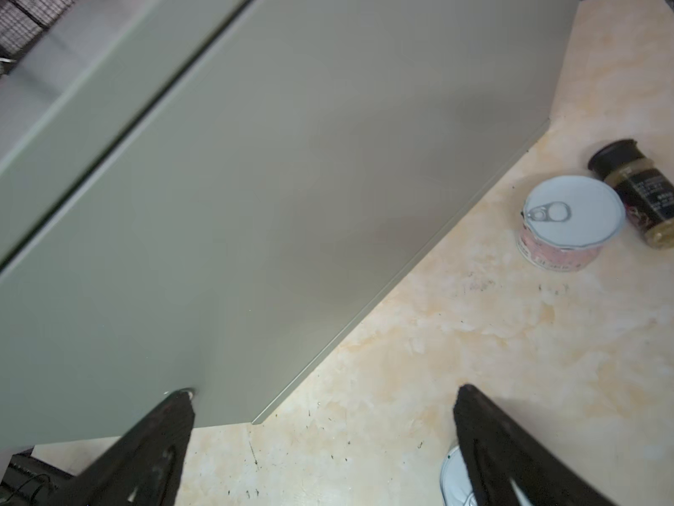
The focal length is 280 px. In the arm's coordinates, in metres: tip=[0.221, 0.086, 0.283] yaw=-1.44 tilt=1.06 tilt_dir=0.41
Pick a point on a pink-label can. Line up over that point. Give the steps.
Pink-label can: at (570, 224)
Spot straight below the gripper: (430, 411)
Offset right in the picture ≈ 0.161 m
Offset up in the picture ≈ 0.142 m
Picture right, in the arm's axes = (cos(yaw), sin(yaw)) = (cos(-1.44), sin(-1.44)) = (0.130, -0.991)
Picture up, in the arm's axes = (-sin(yaw), cos(yaw)) = (0.991, 0.130)
Move = offset right × picture right + offset up × picture up = 0.161 × (0.130, -0.991) + 0.142 × (0.991, 0.130) = (0.162, -0.141) m
New position = tip + move = (0.221, 0.086) + (0.162, -0.141) = (0.383, -0.055) m
Distance to move = √(0.162² + (-0.141)²) = 0.215 m
Already lined up (within 0.02 m)? 0.215 ≥ 0.02, so no
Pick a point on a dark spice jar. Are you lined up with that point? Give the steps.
Dark spice jar: at (651, 195)
Spot straight below the gripper: (430, 411)
Offset right in the picture ≈ 0.236 m
Offset up in the picture ≈ 0.165 m
Picture right, in the arm's axes = (cos(yaw), sin(yaw)) = (cos(-1.44), sin(-1.44)) = (0.130, -0.991)
Picture up, in the arm's axes = (-sin(yaw), cos(yaw)) = (0.991, 0.130)
Move = offset right × picture right + offset up × picture up = 0.236 × (0.130, -0.991) + 0.165 × (0.991, 0.130) = (0.194, -0.212) m
New position = tip + move = (0.221, 0.086) + (0.194, -0.212) = (0.415, -0.126) m
Distance to move = √(0.194² + (-0.212)²) = 0.287 m
Lined up (within 0.02 m)? 0.287 ≥ 0.02, so no
